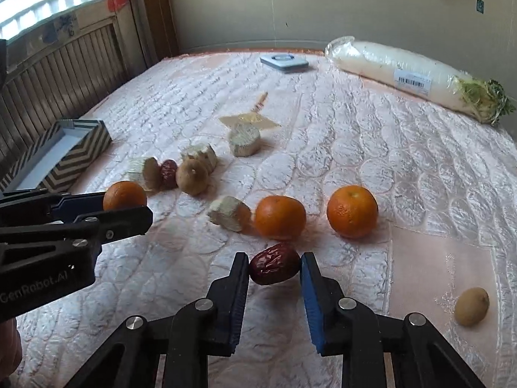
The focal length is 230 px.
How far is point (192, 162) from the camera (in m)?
0.173
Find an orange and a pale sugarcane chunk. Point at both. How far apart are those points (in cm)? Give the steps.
Orange: at (353, 210), depth ≈ 13.2 cm
Pale sugarcane chunk: at (227, 211), depth ≈ 14.1 cm
Difference across the image ≈ 7.6 cm
Depth difference = 14.1 − 13.2 = 0.9 cm
Total distance = √(difference across the image² + depth difference²) = √(7.6² + 0.9²) = 7.7 cm
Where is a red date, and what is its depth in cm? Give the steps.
Pixel: (275, 264)
Opposite edges: (266, 248), (281, 281)
Apparent span = √((281 − 266)² + (281 − 248)²) = 36 px
True span ≈ 1.8 cm
Depth = focal length × true span ÷ apparent span = 230 × 1.8 ÷ 36 = 11.5 cm
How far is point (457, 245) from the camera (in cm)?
13.0
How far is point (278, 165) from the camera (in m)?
0.198
